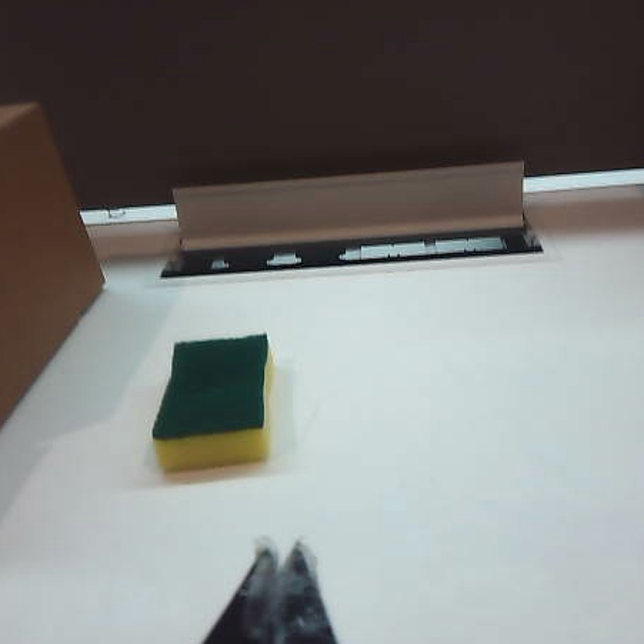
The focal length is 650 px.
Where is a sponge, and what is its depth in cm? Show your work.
Position in the image: (213, 419)
Edge pixels: (160, 408), (266, 397)
Apparent size = sqrt((266 - 160)^2 + (408 - 397)^2) = 107 px
Physical size ≈ 6.9 cm
Depth = focal length * physical size / apparent size = 650 * 6.9 / 107 = 41.9 cm
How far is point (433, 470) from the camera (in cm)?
39.9
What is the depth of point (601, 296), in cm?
55.1
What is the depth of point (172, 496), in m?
0.397
